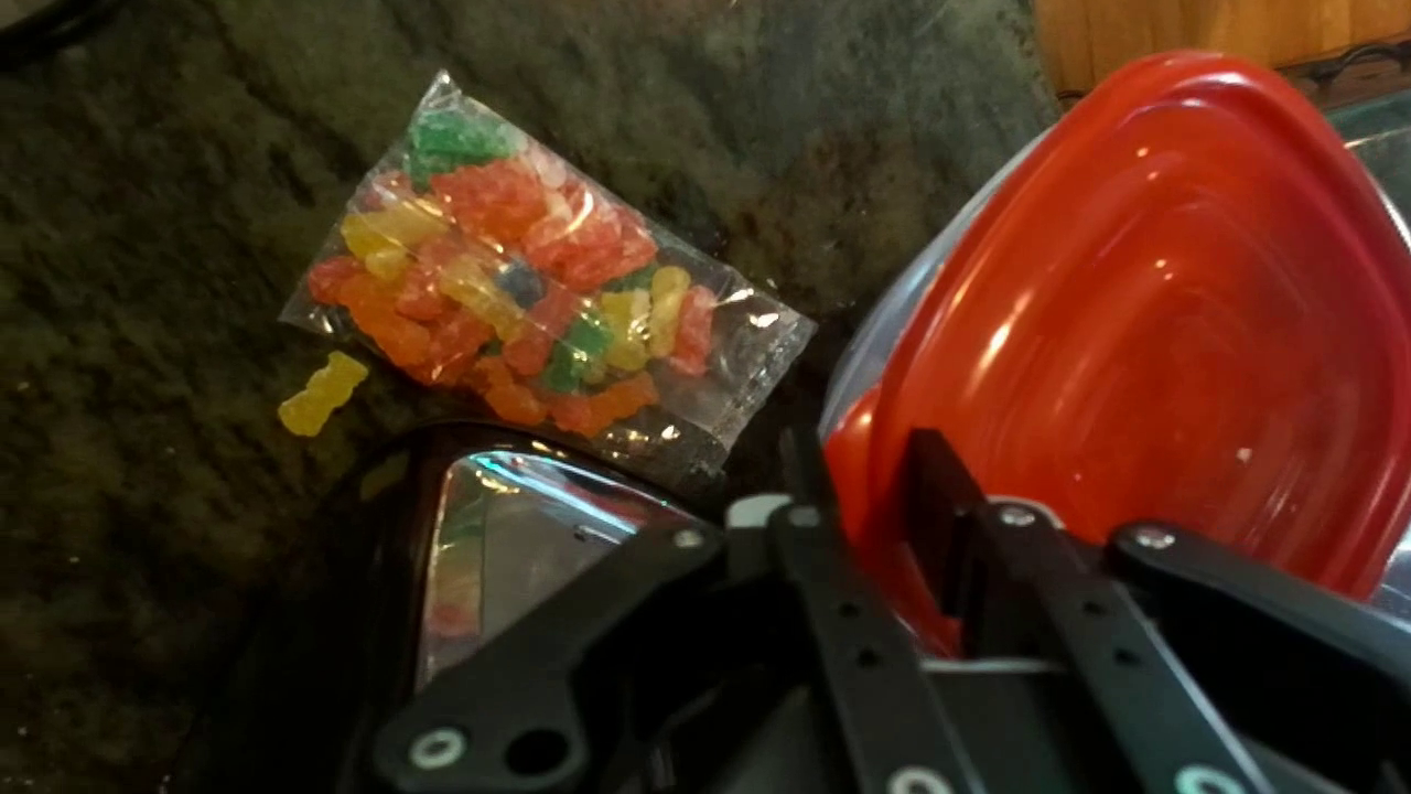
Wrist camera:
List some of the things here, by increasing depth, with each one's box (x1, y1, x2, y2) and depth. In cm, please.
1. yellow gummy candy: [365, 248, 410, 281]; 22.8 cm
2. yellow gummy candy: [340, 200, 449, 262]; 22.8 cm
3. bag of gummy candy: [281, 73, 814, 482]; 23.3 cm
4. yellow gummy candy: [440, 257, 524, 342]; 23.3 cm
5. yellow gummy candy: [278, 352, 368, 437]; 24.8 cm
6. yellow gummy candy: [600, 289, 651, 372]; 25.0 cm
7. yellow gummy candy: [647, 266, 690, 357]; 25.5 cm

